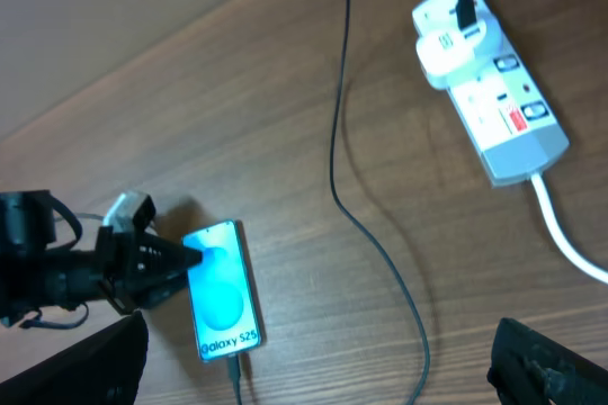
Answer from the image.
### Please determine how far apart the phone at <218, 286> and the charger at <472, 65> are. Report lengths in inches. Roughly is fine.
about 13 in

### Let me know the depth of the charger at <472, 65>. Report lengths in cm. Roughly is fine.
about 32 cm

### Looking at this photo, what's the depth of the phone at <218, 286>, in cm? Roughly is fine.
about 41 cm

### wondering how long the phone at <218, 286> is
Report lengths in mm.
about 144 mm

